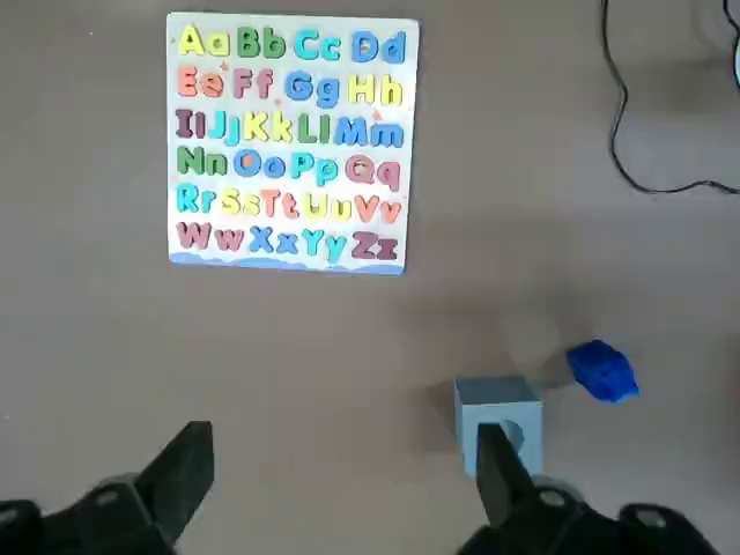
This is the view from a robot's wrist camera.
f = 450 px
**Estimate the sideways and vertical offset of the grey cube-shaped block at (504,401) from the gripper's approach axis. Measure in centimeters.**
15.4 right, 12.9 down

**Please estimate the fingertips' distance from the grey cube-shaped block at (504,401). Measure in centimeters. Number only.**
40.1

